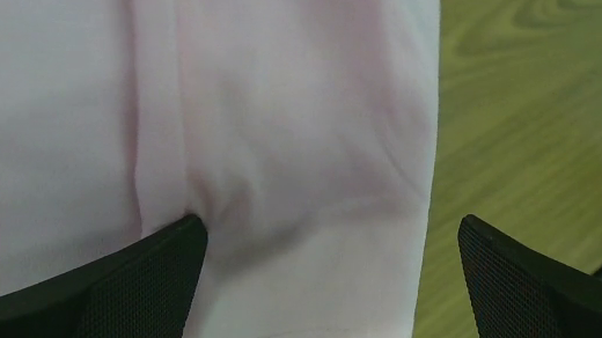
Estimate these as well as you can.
Euclidean distance, fingertips → the cloth @ x=211, y=51? Use cm.
Answer: Approximately 6.6 cm.
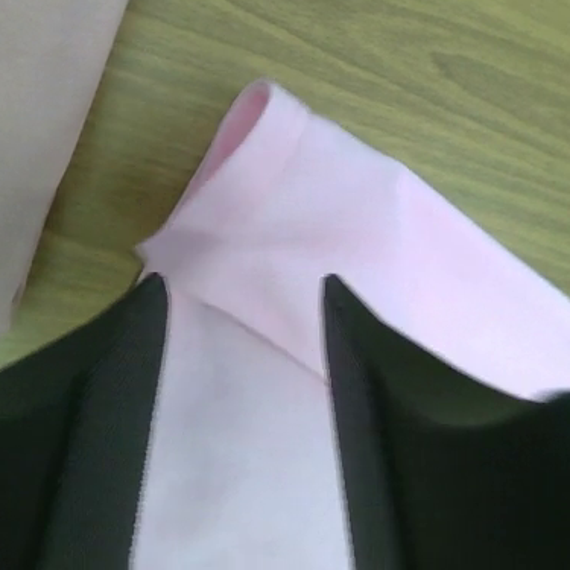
Euclidean distance, fingertips → the pink cloth @ x=291, y=204? Use cm.
Answer: Approximately 8.0 cm.
